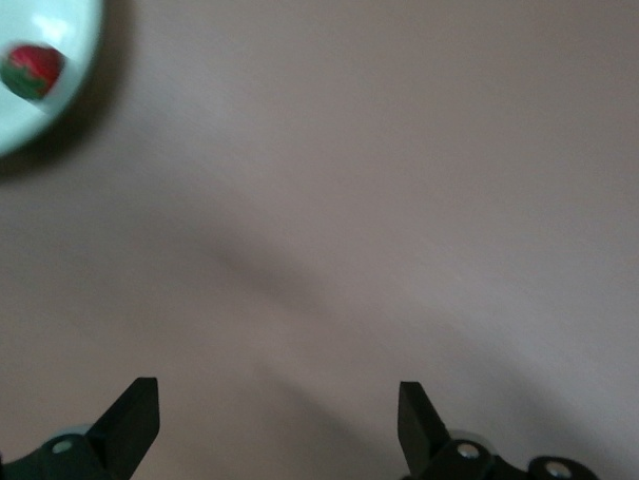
Which way, left or right, should you tell someone standing in front of the camera and facing it to turn so the red strawberry located at [31, 68] is straight ahead? Answer: right
Would cropping away the left half of the photo leave the part of the plate located at [63, 20] in it? Answer: no
